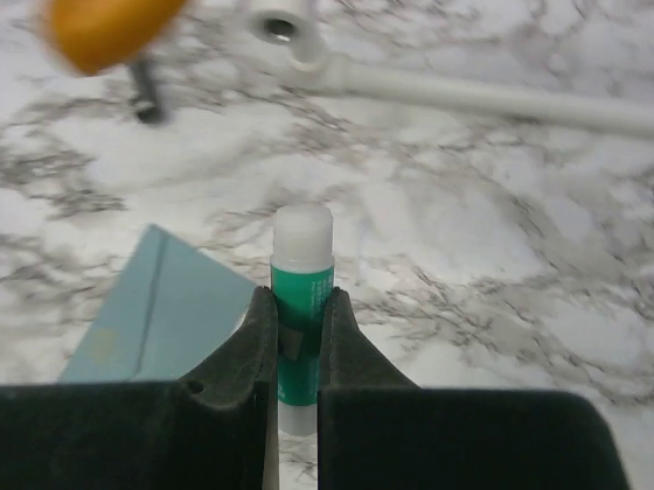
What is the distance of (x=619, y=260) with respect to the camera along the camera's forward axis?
14.82 inches

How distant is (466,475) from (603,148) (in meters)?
0.43

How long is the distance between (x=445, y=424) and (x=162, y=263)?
1.297 ft

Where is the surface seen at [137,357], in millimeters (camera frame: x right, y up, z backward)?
(-162, -96, -389)

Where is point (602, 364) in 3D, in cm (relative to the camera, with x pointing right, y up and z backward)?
(22.4, -9.7, -36.8)

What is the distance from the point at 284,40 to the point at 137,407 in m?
0.27

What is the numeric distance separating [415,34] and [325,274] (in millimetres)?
348

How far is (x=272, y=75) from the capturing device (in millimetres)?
410

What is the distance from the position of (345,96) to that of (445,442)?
1.317ft

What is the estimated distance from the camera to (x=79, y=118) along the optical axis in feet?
1.36

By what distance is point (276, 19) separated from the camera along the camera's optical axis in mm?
264

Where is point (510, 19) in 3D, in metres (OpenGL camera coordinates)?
(0.165, 0.203, -0.404)

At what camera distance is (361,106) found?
0.40 meters

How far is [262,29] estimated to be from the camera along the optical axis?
0.27m

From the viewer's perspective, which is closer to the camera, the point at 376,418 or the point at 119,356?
the point at 376,418

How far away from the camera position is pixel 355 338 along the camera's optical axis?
9.9cm

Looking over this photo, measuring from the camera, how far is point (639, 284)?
0.37 meters

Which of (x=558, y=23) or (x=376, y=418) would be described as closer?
(x=376, y=418)

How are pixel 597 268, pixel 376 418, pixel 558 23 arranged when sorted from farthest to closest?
pixel 558 23, pixel 597 268, pixel 376 418

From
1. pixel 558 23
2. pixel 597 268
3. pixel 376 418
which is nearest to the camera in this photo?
pixel 376 418

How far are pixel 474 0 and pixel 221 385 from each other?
440mm

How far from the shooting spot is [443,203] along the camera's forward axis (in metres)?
0.39

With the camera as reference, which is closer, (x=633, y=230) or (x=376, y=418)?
(x=376, y=418)
